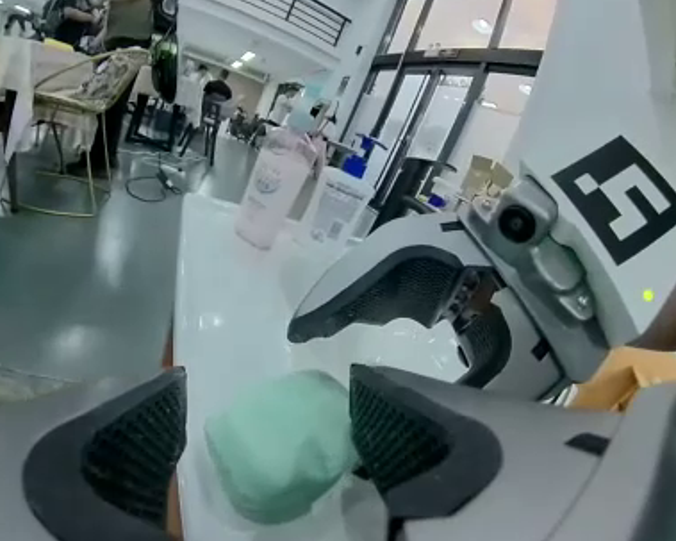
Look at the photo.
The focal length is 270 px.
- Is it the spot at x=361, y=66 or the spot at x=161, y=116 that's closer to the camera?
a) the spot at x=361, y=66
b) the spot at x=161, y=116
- b)
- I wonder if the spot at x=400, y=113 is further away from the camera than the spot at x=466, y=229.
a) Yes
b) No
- a)
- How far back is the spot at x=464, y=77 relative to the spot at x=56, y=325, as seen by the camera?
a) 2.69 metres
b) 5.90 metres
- a)
